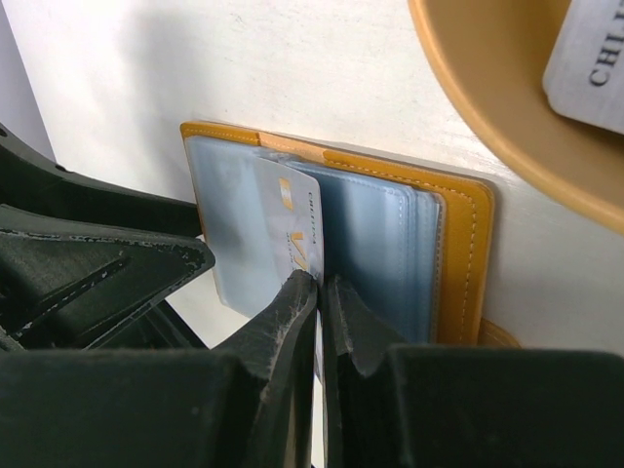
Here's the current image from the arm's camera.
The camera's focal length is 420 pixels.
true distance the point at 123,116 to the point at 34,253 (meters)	0.136
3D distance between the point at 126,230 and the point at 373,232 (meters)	0.118
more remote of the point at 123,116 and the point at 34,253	point at 123,116
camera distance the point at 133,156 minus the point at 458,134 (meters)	0.193
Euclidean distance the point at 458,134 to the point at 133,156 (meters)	0.252
